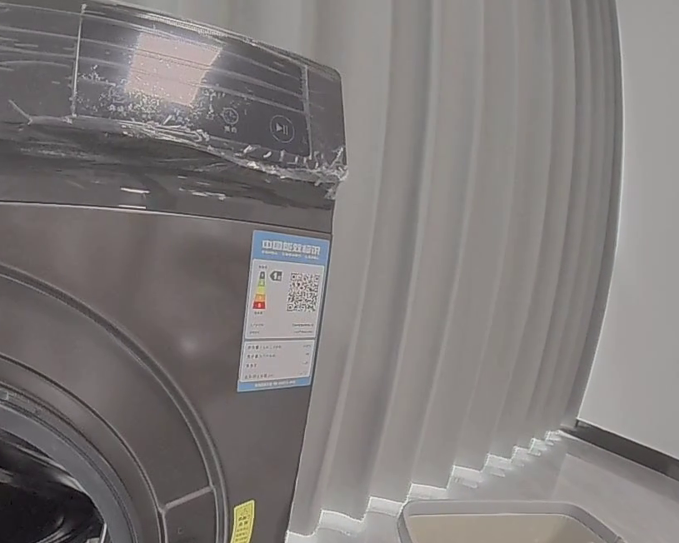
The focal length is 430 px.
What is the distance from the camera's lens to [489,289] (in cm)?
131.1

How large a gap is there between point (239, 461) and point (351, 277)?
66.1cm

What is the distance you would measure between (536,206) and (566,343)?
746 mm

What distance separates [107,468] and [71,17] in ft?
0.89

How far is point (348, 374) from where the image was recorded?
943mm

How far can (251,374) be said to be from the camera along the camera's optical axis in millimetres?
285

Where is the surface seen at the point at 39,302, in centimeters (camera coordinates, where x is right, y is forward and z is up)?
(-15.8, 19.4, -1.2)

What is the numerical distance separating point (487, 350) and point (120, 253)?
4.598 ft

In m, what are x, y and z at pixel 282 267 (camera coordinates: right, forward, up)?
(-0.038, 0.293, 0.003)

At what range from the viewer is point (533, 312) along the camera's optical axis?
1.59 m

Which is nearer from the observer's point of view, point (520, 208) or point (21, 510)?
point (21, 510)

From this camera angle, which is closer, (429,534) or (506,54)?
(429,534)

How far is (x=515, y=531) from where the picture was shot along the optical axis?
670 mm

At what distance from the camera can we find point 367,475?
1058 millimetres

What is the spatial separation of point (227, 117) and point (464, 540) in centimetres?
72.1

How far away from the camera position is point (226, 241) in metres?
0.26

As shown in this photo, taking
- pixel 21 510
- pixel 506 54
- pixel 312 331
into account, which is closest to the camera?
pixel 312 331

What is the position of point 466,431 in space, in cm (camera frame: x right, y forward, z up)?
(46.1, 146.8, -53.6)

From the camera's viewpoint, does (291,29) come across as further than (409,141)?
No

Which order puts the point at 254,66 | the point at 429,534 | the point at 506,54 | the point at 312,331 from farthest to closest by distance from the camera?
the point at 506,54 > the point at 429,534 > the point at 312,331 > the point at 254,66

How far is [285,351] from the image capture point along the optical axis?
0.30 metres

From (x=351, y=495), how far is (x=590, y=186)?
158.0cm

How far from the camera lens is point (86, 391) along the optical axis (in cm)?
21.8
